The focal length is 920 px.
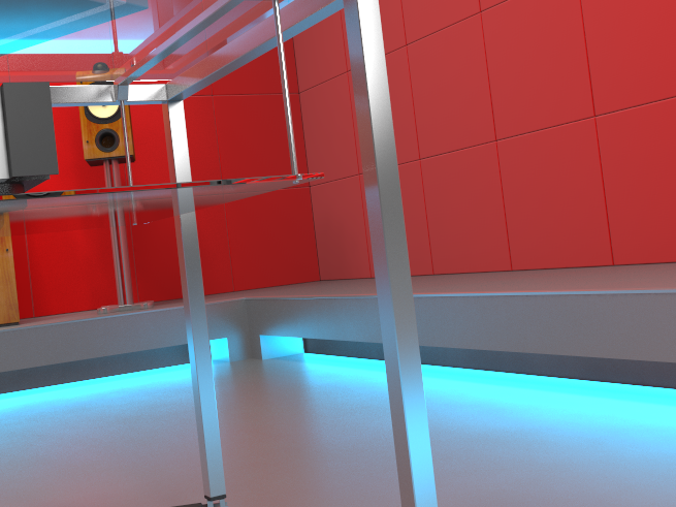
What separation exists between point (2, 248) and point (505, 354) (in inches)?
78.6

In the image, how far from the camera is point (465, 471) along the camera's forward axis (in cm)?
163

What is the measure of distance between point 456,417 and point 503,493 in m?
0.64

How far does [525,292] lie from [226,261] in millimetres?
2492

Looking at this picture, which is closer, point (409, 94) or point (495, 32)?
point (495, 32)

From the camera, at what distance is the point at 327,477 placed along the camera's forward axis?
167 centimetres

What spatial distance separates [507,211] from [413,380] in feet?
9.00

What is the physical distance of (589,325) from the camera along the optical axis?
7.00 feet

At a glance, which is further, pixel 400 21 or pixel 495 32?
pixel 400 21

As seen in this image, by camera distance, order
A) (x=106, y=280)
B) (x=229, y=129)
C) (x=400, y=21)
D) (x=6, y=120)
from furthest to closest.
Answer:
(x=229, y=129), (x=106, y=280), (x=400, y=21), (x=6, y=120)

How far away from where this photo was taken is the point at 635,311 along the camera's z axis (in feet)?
6.62

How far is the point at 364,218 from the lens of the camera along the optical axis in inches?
173

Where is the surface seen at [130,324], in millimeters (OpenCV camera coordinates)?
(-803, 276, 3504)

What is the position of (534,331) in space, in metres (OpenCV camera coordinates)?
(0.48, 0.19, 2.29)

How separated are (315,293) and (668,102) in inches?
54.4

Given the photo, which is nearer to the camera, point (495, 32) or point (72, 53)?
point (72, 53)

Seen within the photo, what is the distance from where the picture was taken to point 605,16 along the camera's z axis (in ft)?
9.93

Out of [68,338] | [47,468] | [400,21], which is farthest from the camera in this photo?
[400,21]

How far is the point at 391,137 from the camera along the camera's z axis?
34.1 inches

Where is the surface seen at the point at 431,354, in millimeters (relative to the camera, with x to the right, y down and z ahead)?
(302, 327, 3016)

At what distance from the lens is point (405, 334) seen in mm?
862

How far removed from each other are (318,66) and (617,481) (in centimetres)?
346

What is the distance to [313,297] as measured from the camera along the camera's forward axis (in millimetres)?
3249
